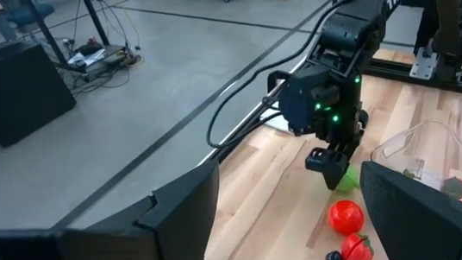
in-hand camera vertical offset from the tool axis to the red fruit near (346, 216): down by 20.7 centimeters
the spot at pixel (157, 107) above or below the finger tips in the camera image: above
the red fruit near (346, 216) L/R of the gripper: right
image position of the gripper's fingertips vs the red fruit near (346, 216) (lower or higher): higher
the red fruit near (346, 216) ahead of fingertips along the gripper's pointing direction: 23.6 centimeters
